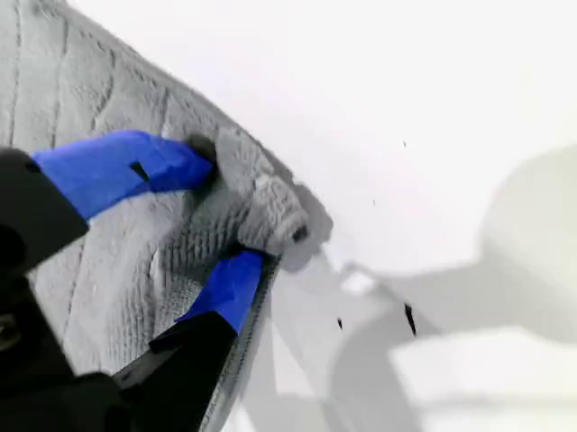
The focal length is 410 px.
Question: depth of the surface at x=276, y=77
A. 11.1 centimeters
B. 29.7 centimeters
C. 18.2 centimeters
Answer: A

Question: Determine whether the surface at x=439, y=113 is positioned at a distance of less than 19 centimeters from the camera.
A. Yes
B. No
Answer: A

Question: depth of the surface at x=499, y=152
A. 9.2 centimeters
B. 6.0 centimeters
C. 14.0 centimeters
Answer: A

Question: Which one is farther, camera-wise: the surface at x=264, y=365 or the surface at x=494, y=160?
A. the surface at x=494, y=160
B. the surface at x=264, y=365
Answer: B

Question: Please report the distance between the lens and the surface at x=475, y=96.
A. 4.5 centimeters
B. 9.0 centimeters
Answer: B

